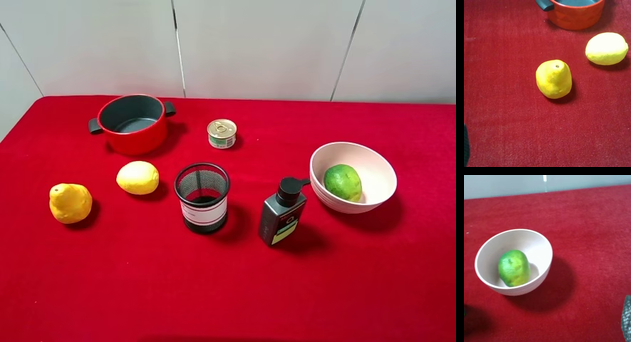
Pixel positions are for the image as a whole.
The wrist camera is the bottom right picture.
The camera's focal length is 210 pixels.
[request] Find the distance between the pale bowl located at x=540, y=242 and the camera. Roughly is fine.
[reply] 44 centimeters
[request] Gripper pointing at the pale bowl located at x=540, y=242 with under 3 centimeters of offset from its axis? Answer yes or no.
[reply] no
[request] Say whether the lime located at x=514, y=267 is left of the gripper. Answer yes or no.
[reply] yes
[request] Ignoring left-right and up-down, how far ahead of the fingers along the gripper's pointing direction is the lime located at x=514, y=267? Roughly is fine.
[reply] 27 centimeters
